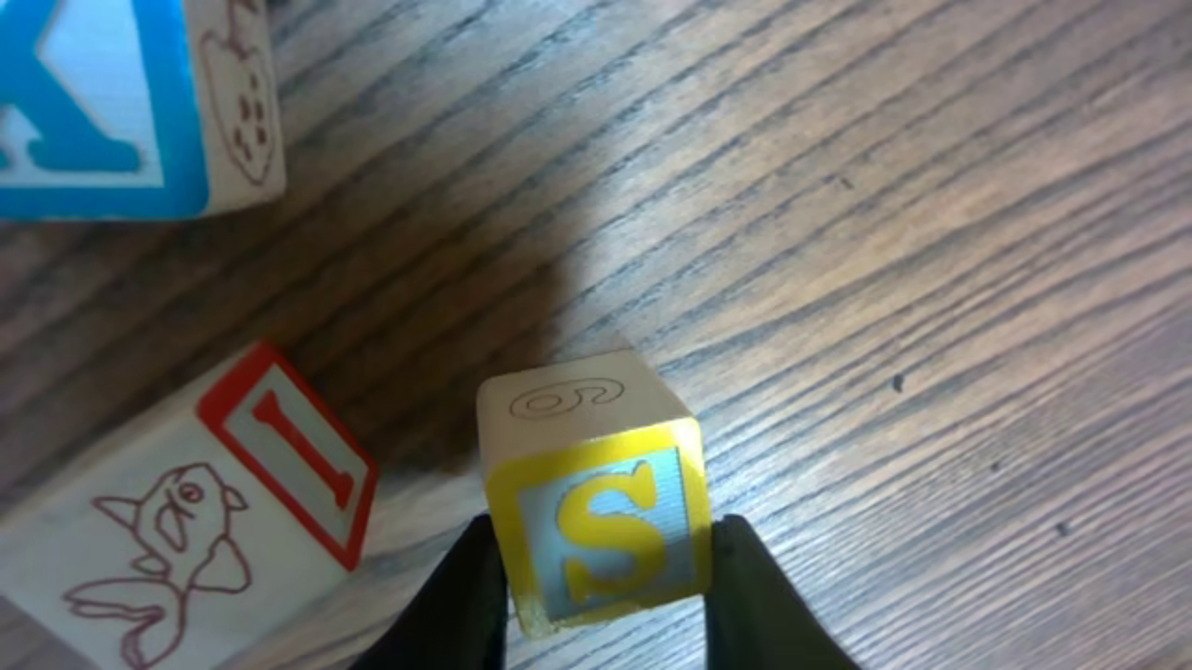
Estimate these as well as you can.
Please tell me the depth of the dark drawing @ 176,522 as seen from the camera.

7.1cm

How long would the yellow-faced block @ 589,430 be if I held it up to a ruler?

4.1cm

Give your best guess for how wide the yellow-faced block @ 589,430 is.

2.8cm

If you stretched a string from the yellow-faced block @ 589,430 straight to the dark drawing @ 176,522, how long would it be?

5.1cm

The yellow-faced block @ 589,430 is how far from the camera?

8.2cm

